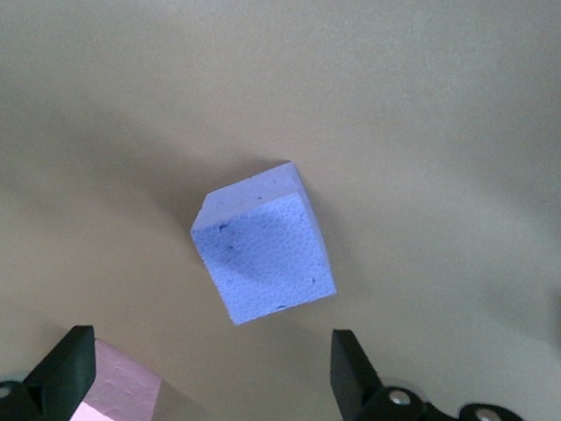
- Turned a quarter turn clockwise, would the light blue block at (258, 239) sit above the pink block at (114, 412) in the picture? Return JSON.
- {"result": "no"}
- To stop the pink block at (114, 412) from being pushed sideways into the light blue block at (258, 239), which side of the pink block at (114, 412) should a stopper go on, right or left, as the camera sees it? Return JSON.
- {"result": "right"}
